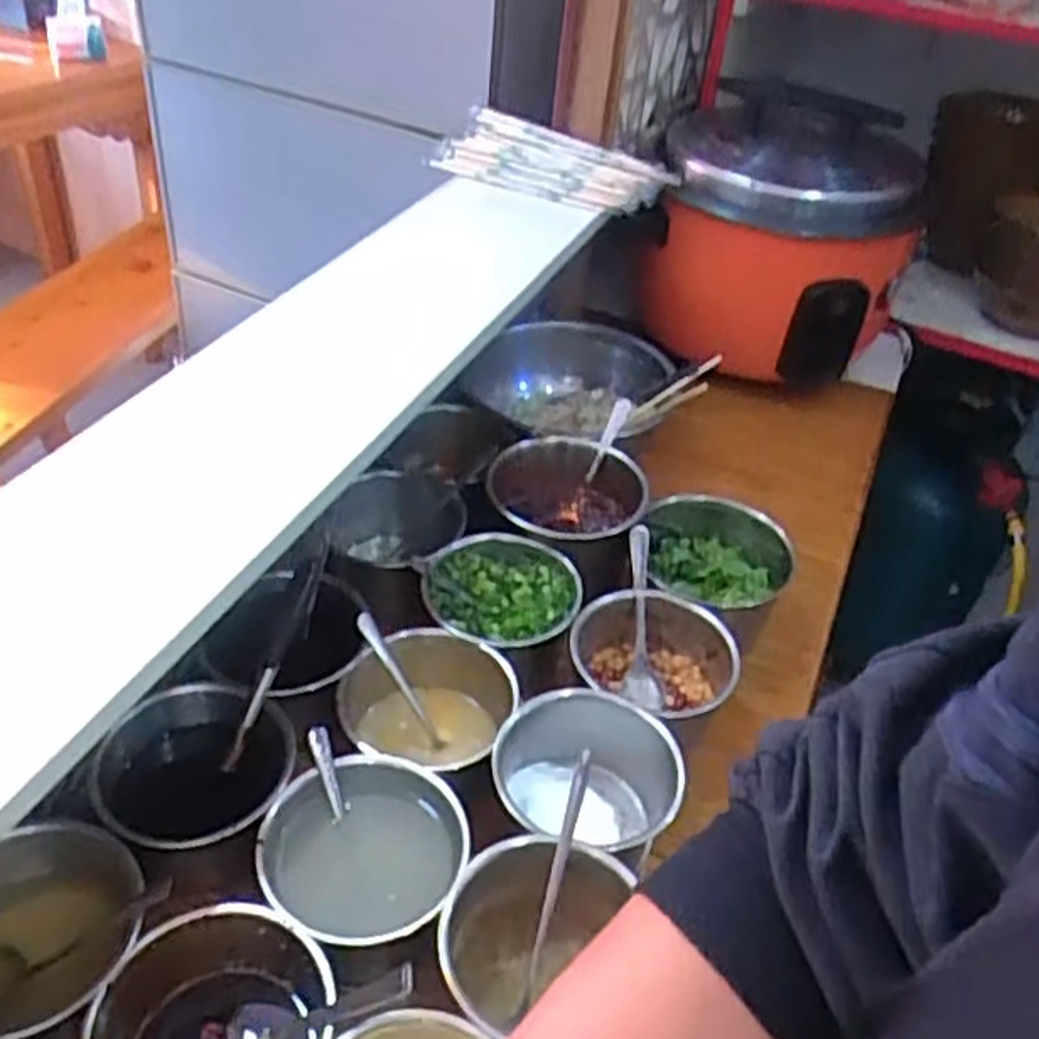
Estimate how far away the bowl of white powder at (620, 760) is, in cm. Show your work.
Endpoints: (490, 767), (685, 767)
Actual span ≈ 14.5 cm
Apparent span = 685 − 490 = 195 px
Focal length ≈ 980 px
Distance = focal length × actual span / apparent span = 980 × 14.5 / 195 = 72.9 cm
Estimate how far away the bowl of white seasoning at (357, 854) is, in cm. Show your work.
Endpoints: (254, 850), (471, 850)
Actual span ≈ 14.5 cm
Apparent span = 471 − 254 = 217 px
Distance = focal length × actual span / apparent span = 980 × 14.5 / 217 = 65.5 cm
